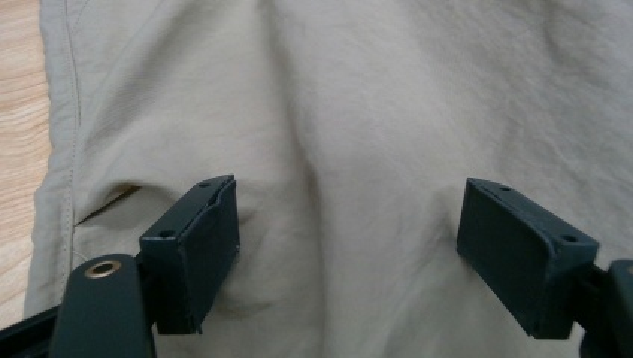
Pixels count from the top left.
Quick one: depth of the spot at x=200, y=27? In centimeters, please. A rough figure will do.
15 centimeters.
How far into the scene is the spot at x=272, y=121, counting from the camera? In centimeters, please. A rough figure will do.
13 centimeters.
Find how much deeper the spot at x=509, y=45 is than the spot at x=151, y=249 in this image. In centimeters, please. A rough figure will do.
8 centimeters.
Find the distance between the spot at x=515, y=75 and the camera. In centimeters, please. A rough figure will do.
14 centimeters.
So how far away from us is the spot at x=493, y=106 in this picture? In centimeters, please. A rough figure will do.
14 centimeters.
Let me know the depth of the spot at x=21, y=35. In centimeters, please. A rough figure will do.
15 centimeters.
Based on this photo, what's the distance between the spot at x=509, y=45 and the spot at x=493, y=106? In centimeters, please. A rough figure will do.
4 centimeters.
